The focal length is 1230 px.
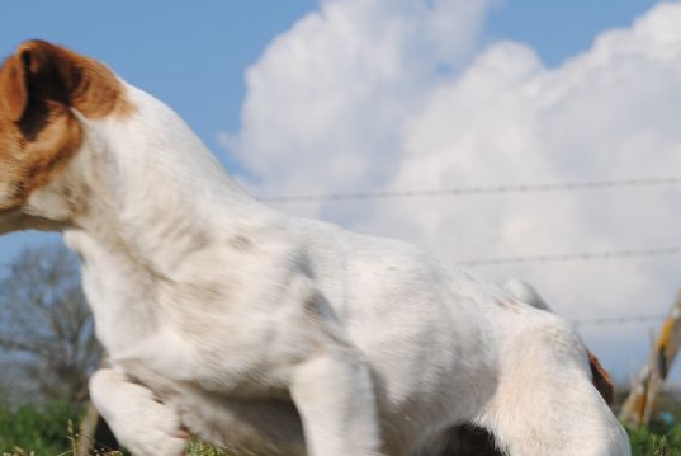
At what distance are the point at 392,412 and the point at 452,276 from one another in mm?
545

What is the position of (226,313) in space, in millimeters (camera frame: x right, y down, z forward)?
(-316, 237, 3442)

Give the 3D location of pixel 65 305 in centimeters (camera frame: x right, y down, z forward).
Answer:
(-391, 111, 1781)

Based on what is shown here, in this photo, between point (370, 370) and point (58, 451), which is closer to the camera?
point (370, 370)

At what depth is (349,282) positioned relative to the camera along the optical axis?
3.69 meters

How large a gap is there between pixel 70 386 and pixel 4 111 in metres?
14.5

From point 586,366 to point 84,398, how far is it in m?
7.90

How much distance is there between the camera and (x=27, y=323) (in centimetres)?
1795

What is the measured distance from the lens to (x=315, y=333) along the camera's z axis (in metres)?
3.43

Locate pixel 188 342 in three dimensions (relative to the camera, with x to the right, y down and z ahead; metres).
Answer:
(-0.43, 0.32, 3.49)

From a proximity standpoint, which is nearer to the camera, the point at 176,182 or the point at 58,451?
the point at 176,182

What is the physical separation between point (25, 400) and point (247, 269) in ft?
22.7

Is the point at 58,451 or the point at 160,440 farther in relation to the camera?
the point at 58,451

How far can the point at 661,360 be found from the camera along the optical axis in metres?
9.34

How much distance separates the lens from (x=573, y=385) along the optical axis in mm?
3720

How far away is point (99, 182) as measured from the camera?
3593 mm

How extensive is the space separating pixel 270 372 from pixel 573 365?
3.25 ft

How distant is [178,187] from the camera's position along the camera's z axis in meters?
3.57

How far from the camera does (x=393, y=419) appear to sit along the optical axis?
358 cm

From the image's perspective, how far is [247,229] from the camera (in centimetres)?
357

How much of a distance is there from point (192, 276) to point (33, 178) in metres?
0.55
